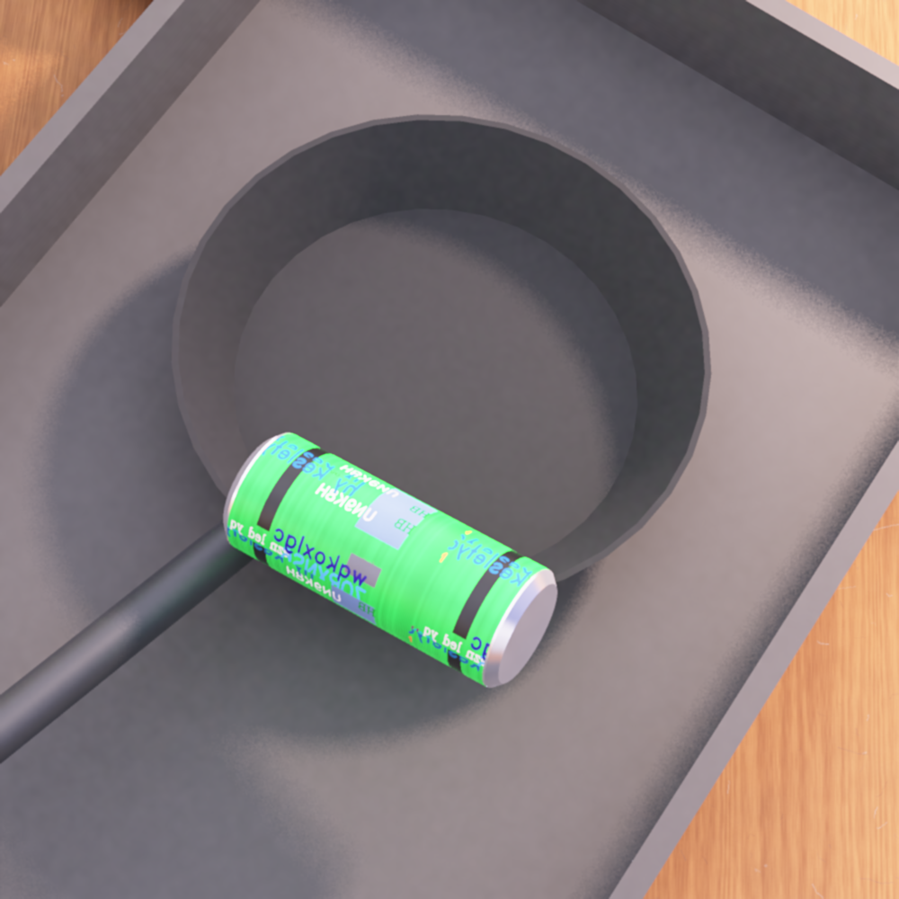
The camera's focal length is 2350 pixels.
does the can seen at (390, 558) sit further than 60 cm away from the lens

yes

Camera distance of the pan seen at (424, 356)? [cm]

108.3

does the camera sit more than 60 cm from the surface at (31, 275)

yes

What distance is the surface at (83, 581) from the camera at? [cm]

103.1

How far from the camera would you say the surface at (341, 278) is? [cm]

109.6

